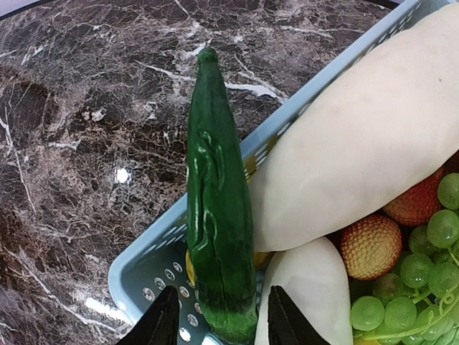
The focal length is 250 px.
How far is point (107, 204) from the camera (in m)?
0.20
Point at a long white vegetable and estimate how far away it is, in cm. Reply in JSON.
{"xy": [344, 143], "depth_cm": 8.3}
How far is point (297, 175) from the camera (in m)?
0.09
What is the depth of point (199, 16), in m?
0.20
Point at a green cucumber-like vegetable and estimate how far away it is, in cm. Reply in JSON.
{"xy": [214, 201], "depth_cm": 8.4}
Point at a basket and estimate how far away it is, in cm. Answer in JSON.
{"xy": [143, 277], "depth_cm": 11.9}
